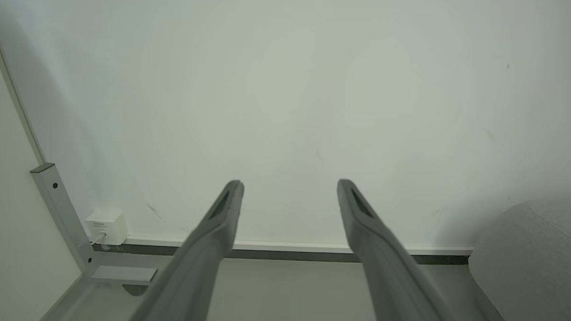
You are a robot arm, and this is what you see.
I'm checking: the surface at (x=292, y=217) further than 500 mm from the camera? -> Yep
Estimate the camera's range to the surface at (x=404, y=91). Answer in millimetres. Just the number. -> 521
Looking at this photo, what's the depth of the surface at (x=454, y=227)? Answer in millimetres. Just the number. -> 672
